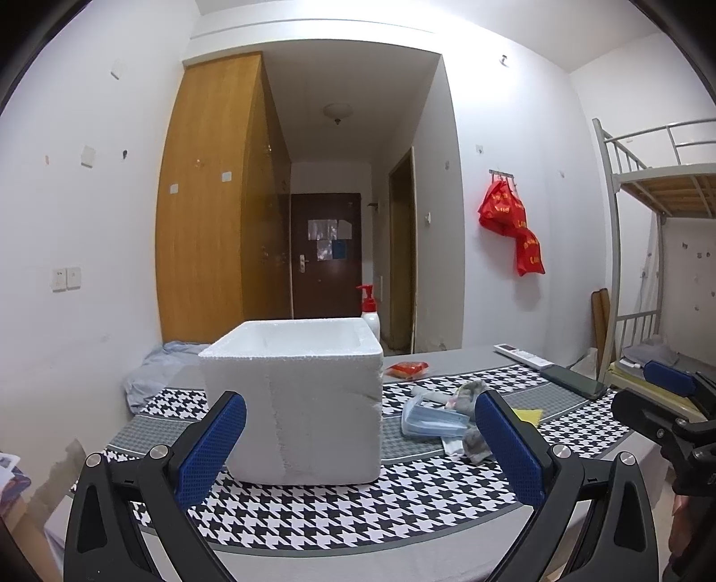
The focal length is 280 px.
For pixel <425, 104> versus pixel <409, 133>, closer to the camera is pixel <425, 104>.
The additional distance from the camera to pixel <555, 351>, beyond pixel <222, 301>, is 1 foot.
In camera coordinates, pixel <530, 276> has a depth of 5 feet.
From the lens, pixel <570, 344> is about 6 feet away.
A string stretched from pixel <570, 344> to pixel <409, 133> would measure 8 feet.
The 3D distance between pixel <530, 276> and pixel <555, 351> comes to 2 feet.
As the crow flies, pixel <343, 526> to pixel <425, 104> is 8 feet.
